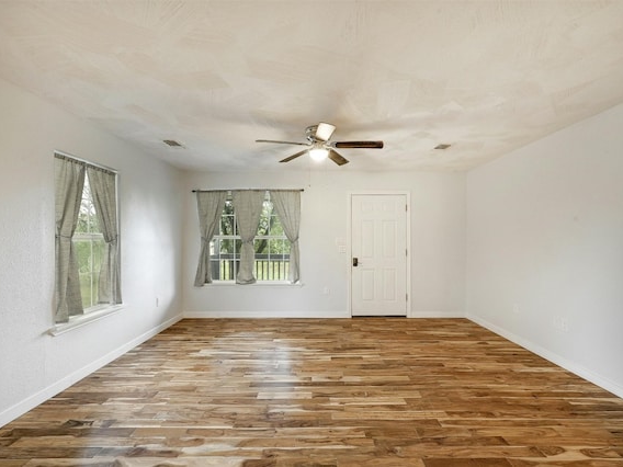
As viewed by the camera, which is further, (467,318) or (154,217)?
(467,318)

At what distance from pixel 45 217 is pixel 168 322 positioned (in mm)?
2510

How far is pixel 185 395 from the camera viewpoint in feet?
8.20

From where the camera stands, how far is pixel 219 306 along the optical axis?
16.2ft

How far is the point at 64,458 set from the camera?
1.80m

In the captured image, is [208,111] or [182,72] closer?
[182,72]

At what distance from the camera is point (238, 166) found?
4527 millimetres

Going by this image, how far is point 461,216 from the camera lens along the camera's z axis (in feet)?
16.3

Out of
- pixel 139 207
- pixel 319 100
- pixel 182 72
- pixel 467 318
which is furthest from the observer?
pixel 467 318

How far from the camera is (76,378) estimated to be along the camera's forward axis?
8.80ft

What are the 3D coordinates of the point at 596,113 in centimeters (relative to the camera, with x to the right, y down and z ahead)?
(258, -109, 267)

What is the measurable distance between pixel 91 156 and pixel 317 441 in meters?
3.23

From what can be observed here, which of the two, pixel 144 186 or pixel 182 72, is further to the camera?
pixel 144 186

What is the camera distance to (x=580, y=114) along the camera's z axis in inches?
106

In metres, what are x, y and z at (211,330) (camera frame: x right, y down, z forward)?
(-1.45, 1.41, 4.25)

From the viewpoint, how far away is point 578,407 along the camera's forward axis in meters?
2.33

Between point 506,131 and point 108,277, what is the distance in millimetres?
4544

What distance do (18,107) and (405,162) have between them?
4234 mm

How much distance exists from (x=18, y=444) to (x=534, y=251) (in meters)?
4.94

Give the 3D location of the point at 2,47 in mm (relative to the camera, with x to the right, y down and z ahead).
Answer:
(-1826, -1100, 1730)

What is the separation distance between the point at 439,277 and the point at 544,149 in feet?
7.91

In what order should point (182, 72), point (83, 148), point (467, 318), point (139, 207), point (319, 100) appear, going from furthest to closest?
point (467, 318)
point (139, 207)
point (83, 148)
point (319, 100)
point (182, 72)

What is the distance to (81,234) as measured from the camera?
2935 millimetres
